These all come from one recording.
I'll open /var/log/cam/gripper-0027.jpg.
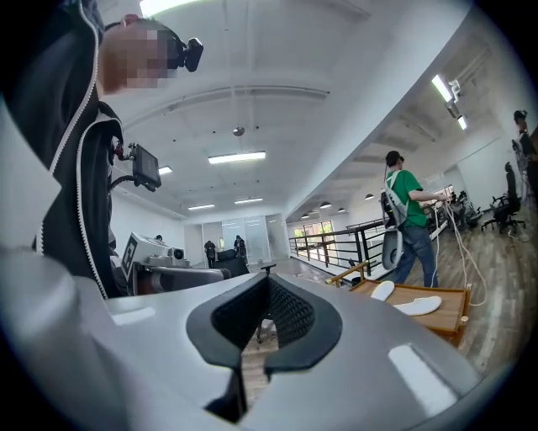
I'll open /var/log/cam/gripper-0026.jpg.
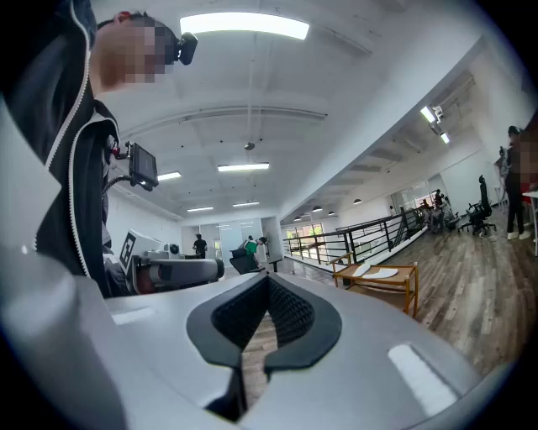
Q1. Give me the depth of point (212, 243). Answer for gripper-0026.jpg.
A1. 6.04 m

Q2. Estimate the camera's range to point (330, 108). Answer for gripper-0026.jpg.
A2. 2.01 m

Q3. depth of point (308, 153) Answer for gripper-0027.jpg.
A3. 3.11 m

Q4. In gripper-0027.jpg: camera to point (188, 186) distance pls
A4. 4.65 m

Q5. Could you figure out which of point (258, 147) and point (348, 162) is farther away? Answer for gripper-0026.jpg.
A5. Point (258, 147)

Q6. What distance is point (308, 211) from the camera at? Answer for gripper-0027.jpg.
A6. 6.36 m

